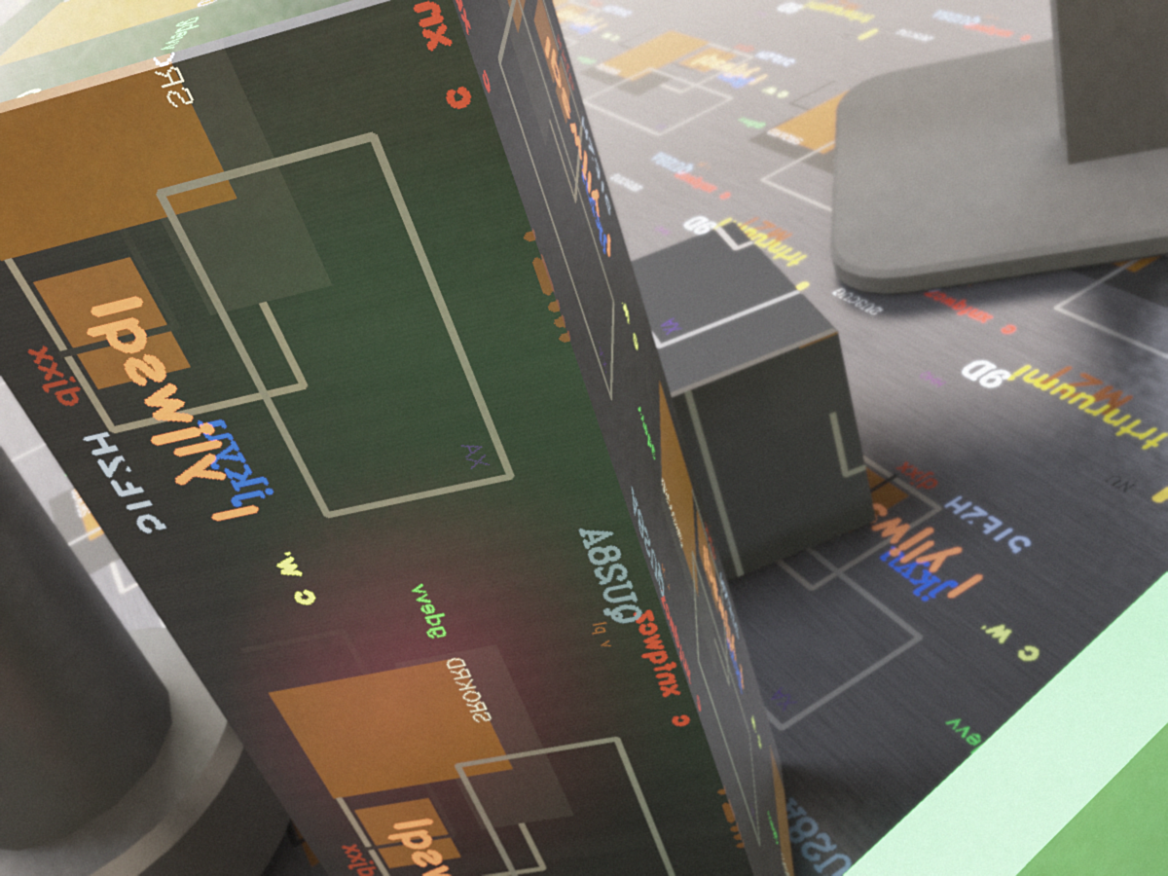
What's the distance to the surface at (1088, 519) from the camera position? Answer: 32.7cm
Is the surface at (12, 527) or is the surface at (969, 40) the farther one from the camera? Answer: the surface at (969, 40)
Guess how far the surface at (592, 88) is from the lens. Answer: 67.0cm
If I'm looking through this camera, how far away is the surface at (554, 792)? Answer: 19.8cm
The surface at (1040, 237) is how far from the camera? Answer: 41.9cm
